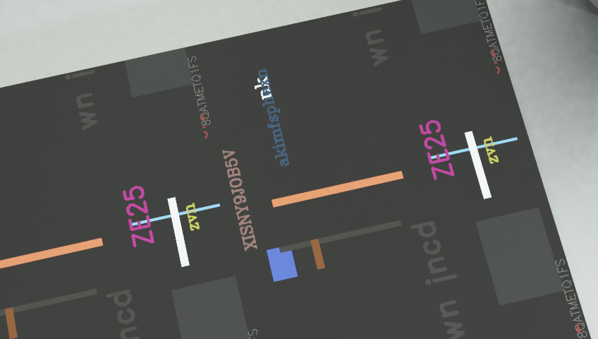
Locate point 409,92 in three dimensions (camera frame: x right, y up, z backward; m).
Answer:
(0.034, 0.024, -0.516)

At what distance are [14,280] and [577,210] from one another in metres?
0.173

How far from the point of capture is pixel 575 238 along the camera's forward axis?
520 mm

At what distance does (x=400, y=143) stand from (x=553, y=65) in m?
0.068

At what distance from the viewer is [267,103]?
51.6 cm

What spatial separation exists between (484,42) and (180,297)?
0.123 metres

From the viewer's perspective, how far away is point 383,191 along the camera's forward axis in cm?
50.3

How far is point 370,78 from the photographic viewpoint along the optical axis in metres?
0.518

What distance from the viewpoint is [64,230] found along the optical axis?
50.2 centimetres

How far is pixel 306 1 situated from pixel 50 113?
0.316ft

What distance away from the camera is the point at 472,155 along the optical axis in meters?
0.506

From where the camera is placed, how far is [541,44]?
54.9 centimetres

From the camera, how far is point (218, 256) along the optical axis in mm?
497

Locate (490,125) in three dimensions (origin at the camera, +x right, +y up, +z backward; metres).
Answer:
(0.058, 0.013, -0.510)

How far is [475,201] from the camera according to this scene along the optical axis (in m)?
0.500

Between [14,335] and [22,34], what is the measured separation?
0.116 m

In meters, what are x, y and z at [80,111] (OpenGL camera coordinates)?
(-0.067, 0.018, -0.518)

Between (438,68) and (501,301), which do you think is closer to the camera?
(501,301)

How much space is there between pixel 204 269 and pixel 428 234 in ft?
0.218
